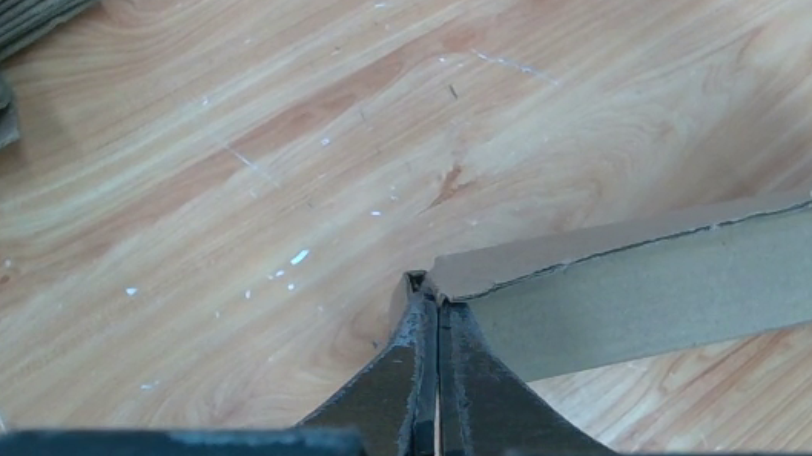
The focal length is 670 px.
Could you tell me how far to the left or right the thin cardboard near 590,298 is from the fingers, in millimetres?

34 millimetres right.

